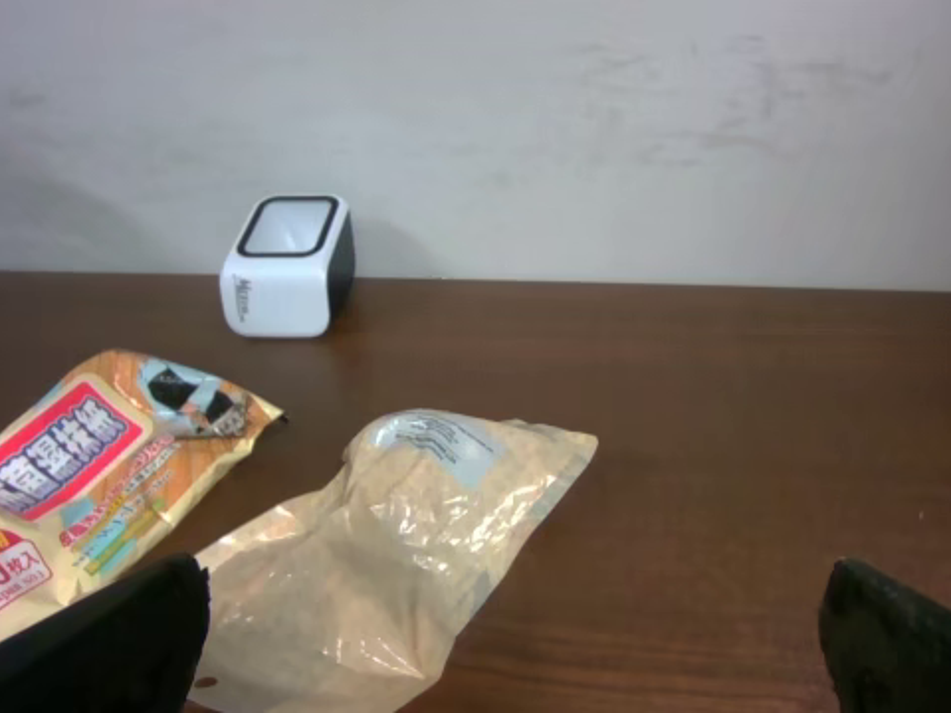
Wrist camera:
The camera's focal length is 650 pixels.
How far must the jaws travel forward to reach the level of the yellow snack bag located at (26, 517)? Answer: Around 6.6 inches.
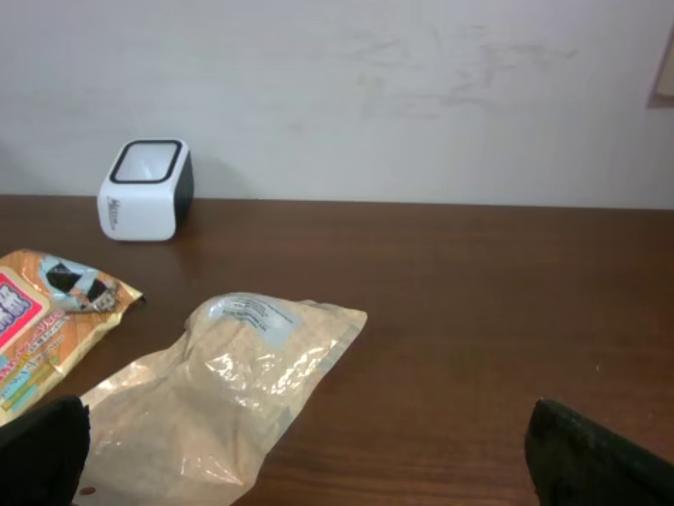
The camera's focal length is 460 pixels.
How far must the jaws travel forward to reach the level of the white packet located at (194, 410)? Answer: Around 5.8 inches.
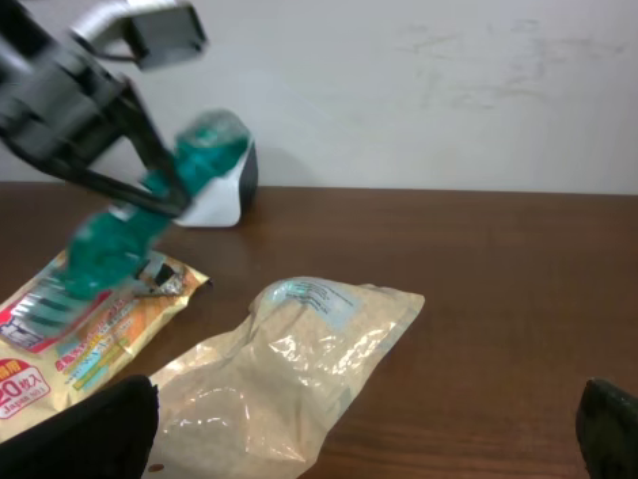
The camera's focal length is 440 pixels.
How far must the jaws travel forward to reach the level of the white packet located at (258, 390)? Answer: Around 5.2 inches.
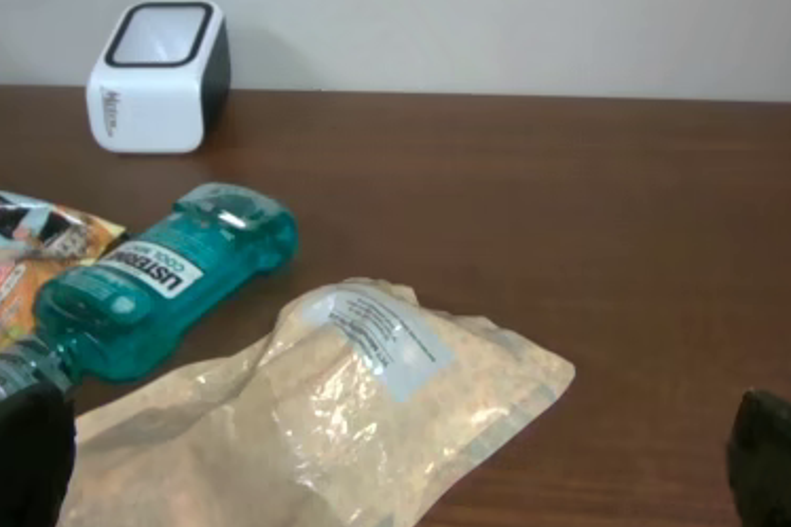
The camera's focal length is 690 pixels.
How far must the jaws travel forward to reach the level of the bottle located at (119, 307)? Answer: Around 7.6 inches.
